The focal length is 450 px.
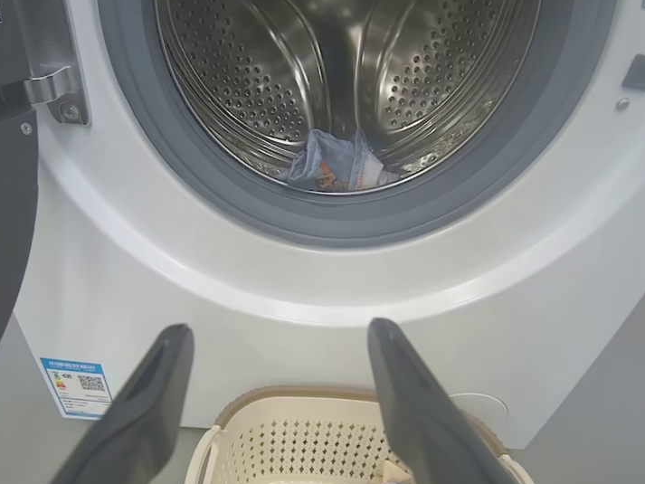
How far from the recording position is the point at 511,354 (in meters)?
0.445

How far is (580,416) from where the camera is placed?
0.620 meters

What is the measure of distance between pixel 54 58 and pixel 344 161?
0.822ft

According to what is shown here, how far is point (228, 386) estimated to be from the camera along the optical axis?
0.464m

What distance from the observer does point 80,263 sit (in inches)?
14.28

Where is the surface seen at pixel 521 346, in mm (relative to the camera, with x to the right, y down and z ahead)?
(189, 101, 438)

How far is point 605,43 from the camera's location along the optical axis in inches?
11.66

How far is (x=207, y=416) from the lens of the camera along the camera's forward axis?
494 mm

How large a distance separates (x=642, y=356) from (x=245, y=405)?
2.149ft

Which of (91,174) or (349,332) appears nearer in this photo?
(91,174)

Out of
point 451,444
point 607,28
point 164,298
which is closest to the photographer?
point 451,444

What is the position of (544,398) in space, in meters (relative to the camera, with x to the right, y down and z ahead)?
(0.236, 0.168, 0.488)

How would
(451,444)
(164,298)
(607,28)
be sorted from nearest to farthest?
1. (451,444)
2. (607,28)
3. (164,298)

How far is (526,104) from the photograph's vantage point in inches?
12.80

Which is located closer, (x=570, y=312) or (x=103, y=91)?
(x=103, y=91)

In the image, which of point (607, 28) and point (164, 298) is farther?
point (164, 298)

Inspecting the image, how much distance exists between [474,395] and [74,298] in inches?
16.14

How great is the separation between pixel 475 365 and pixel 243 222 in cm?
27.2

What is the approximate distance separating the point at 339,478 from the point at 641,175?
1.349ft

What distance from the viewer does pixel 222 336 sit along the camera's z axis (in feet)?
1.376

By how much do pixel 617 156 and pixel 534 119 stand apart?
7.2 cm

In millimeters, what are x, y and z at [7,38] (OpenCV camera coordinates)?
(-173, -112, 235)

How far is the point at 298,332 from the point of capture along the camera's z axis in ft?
1.370
